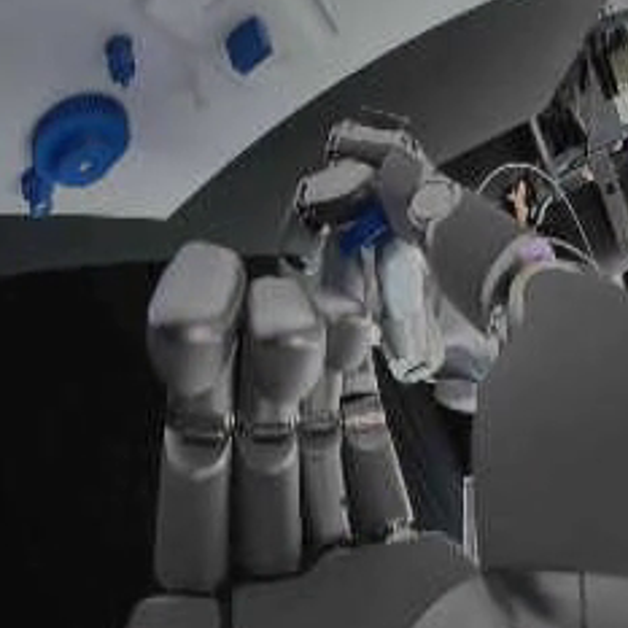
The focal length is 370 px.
**Question:** does pixel 367,4 exceed 50 cm in distance from the camera
(A) Yes (B) No
**Answer:** (B) No

**Question:** Depth reading at pixel 165,246?
(A) 16 cm (B) 79 cm (C) 27 cm (D) 46 cm
**Answer:** (D) 46 cm

**Question:** what's the real distance pixel 513,92 to pixel 230,114
(A) 40 cm (B) 64 cm
**Answer:** (A) 40 cm

